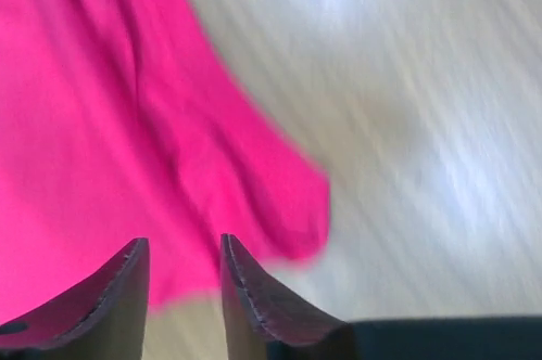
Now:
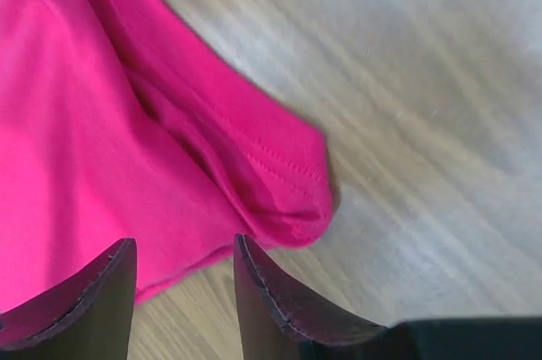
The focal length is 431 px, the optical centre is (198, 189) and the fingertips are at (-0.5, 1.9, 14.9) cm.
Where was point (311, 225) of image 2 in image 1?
[313, 245]
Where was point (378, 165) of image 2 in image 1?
[372, 208]
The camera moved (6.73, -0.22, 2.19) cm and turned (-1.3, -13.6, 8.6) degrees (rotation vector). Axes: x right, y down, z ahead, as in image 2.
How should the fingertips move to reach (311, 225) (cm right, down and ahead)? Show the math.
Same point in image 1: (313, 245)
Lens distortion: small
Without the rotation = (313, 245) rotated by (1.3, 13.6, -8.6) degrees = (439, 212)
Disparity in x = 439 - 311 = 128 px
Pixels from centre = 439 - 198 = 241 px
Depth = (focal length * move right - pixels from centre * move ahead) / disparity = (431 * 6.73 - 241 * 2.19) / 128 = (2900.63 - 527.79) / 128 = 2372.84 / 128 = 18.5 cm
Right of the camera = (x - centre x) * depth / focal length = (311 - 198) * 18.5 / 431 = 4.9 cm
Down from the camera = (y - centre y) * depth / focal length = (225 - 189) * 18.5 / 431 = 1.5 cm
Offset = (right, down, depth) - fingertips = (4.9, 1.5, 18.5) - (-0.5, 1.9, 14.9) = (5.4, -0.4, 3.6) cm
Between the fingers? no
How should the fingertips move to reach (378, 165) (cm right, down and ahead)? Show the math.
Same point in image 1: (372, 208)
Lens distortion: small
Without the rotation = (372, 208) rotated by (1.3, 13.6, -8.6) degrees = (506, 162)
Disparity in x = 506 - 378 = 128 px
Pixels from centre = 506 - 198 = 308 px
Depth = (focal length * move right - pixels from centre * move ahead) / disparity = (431 * 6.73 - 308 * 2.19) / 128 = (2900.63 - 674.52) / 128 = 2226.11 / 128 = 17.4 cm
Right of the camera = (x - centre x) * depth / focal length = (378 - 198) * 17.4 / 431 = 7.3 cm
Down from the camera = (y - centre y) * depth / focal length = (165 - 189) * 17.4 / 431 = -1.0 cm
Offset = (right, down, depth) - fingertips = (7.3, -1.0, 17.4) - (-0.5, 1.9, 14.9) = (7.8, -2.9, 2.5) cm
Between the fingers? no
